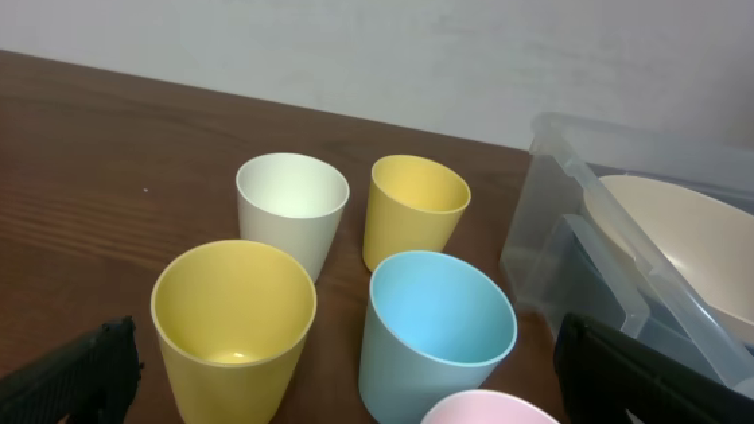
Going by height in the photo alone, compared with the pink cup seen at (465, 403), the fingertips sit higher.
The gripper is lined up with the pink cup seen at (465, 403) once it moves 5.9 centimeters right and 10.7 centimeters down.
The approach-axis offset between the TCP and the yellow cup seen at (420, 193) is 24.7 centimeters.
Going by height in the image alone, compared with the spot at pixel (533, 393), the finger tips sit higher.
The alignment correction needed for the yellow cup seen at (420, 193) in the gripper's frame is 6.8 centimeters right and 9.3 centimeters down.
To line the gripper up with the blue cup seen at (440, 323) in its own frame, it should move 6.4 centimeters right and 12.6 centimeters down.
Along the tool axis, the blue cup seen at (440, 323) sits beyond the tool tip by 13.4 centimeters.
